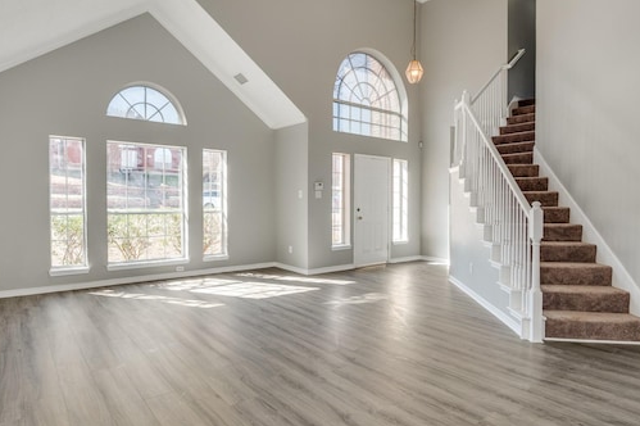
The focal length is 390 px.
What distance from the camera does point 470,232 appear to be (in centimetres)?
551

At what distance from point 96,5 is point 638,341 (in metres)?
6.52

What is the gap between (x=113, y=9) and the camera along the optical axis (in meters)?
4.92

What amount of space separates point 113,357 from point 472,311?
3800 mm

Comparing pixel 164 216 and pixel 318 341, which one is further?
pixel 164 216

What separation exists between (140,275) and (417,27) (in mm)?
7584

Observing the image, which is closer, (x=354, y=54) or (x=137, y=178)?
(x=137, y=178)

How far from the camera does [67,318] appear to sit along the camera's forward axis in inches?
158

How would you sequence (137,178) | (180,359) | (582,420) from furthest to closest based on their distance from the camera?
(137,178) → (180,359) → (582,420)

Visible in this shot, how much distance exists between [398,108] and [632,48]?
4.83 m

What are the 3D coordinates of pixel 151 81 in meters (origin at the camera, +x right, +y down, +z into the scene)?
(-2.64, -2.06, 5.90)

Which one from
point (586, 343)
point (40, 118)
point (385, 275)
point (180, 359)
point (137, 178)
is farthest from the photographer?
point (385, 275)

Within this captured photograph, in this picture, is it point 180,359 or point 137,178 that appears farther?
point 137,178

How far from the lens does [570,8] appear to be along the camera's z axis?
16.4ft

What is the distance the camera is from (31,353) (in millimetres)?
3095

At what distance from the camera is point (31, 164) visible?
4875 mm

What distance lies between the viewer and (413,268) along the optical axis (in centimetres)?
754

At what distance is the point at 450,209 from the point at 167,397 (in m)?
5.15

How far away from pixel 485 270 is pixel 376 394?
2.91 metres

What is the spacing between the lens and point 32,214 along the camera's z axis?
490 centimetres

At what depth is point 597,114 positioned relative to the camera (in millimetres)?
4546

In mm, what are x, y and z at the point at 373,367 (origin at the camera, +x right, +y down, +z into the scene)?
(400, 1184, 3069)

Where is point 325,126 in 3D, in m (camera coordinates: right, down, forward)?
(0.07, -1.54, 7.00)
